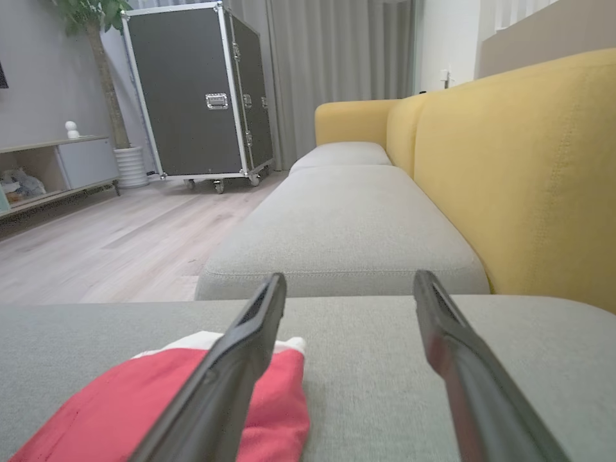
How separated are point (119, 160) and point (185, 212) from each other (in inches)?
47.79

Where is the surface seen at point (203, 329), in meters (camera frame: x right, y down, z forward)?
(-0.115, 0.109, 0.358)

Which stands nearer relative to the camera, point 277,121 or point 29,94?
point 29,94

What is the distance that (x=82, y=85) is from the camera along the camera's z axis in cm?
297.5

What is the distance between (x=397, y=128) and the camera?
6.146ft

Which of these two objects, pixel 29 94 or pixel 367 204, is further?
pixel 29 94

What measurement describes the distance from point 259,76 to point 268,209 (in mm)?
2601

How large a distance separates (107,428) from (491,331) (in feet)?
1.118

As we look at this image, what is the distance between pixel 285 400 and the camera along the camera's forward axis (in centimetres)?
20.5

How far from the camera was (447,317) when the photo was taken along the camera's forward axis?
8.1 cm

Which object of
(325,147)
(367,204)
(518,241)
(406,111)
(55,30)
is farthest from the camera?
(55,30)

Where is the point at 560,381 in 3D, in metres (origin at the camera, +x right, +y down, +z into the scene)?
(0.217, 0.129, 0.236)

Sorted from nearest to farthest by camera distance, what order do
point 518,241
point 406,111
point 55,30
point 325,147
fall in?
point 518,241 → point 406,111 → point 325,147 → point 55,30

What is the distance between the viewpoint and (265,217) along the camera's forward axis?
0.798m

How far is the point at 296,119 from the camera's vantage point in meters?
3.473

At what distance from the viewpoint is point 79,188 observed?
2.479m

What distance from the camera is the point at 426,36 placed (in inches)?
100.01

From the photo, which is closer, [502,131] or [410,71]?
[502,131]

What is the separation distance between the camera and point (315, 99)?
133.25 inches

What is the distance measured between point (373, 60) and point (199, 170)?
199.0 centimetres

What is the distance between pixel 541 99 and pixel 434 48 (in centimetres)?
221.0

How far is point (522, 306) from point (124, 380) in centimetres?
42.3

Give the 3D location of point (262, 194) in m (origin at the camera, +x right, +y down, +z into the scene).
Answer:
(-0.355, -0.287, 2.597)
